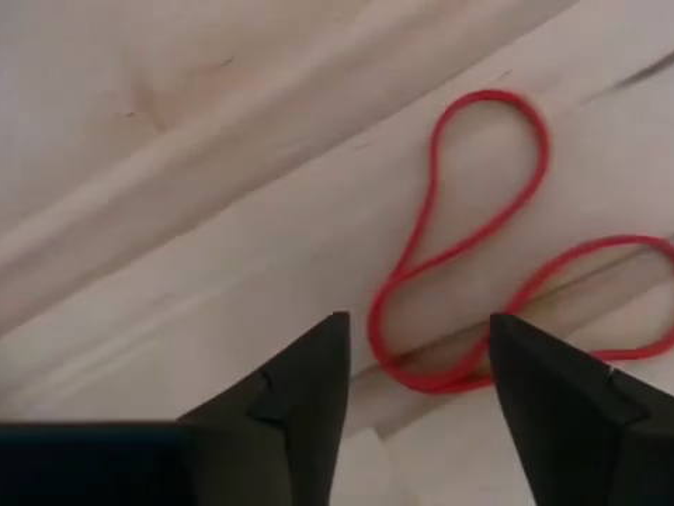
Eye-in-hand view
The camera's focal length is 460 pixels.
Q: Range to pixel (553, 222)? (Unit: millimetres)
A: 106
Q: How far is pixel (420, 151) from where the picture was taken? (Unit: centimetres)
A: 11.0
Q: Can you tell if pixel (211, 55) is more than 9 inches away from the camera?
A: no
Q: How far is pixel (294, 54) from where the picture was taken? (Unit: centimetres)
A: 11.3
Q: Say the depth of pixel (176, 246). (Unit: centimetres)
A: 12.3
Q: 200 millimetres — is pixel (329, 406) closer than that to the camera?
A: yes
